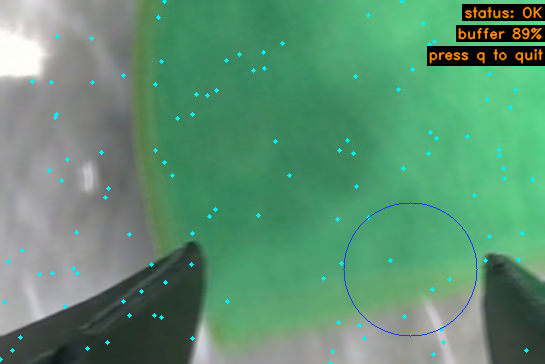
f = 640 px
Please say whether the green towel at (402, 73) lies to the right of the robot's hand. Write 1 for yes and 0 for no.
1
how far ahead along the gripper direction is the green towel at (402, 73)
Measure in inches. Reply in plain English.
It's 2.8 in.
